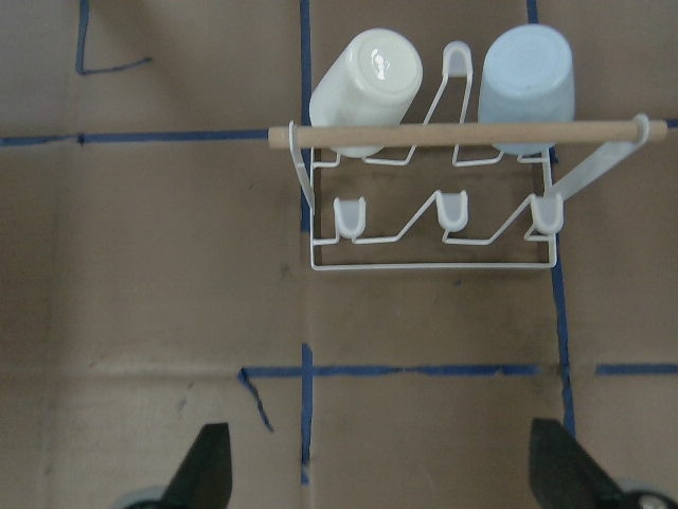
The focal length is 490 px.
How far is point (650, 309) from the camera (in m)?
0.460
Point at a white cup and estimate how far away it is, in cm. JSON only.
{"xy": [366, 80], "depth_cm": 33.5}
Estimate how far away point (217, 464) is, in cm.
13.1
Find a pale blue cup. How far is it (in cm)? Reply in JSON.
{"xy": [527, 85], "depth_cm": 34.6}
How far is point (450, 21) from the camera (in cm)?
51.2
